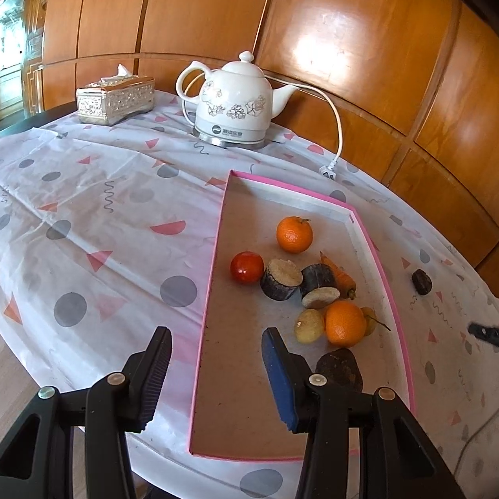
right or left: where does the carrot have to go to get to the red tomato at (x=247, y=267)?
Left
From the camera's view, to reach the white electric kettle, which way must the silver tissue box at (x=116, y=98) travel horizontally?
Right
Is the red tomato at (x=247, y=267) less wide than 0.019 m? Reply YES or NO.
NO
